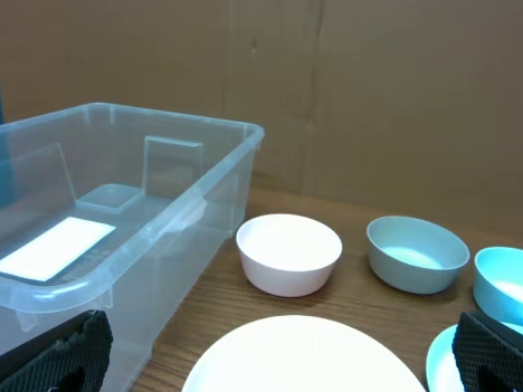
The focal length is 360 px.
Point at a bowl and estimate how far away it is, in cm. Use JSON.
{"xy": [418, 252], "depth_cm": 48.7}
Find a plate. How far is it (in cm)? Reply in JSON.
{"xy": [288, 357], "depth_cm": 30.3}
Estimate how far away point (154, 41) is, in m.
0.61
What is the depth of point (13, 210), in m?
0.42
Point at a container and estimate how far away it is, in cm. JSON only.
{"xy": [105, 238], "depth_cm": 45.2}
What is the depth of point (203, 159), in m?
0.54
